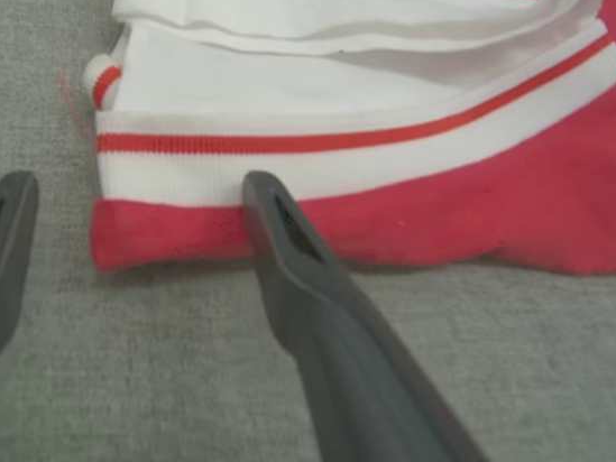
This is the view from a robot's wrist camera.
Does the point at 376,33 lie beyond 78 mm of the camera? Format: JSON
Answer: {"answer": true}
What is the depth value of the point at 92,31 in millimetres? Format: JSON
Answer: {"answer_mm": 148}
Estimate how far from the lens the point at 603,29 is. Use millimetres. Format: JSON
Answer: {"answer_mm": 182}
Tell me how far it is between the point at 33,200 and the point at 474,117. Use millimetres. Format: JSON
Answer: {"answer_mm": 116}
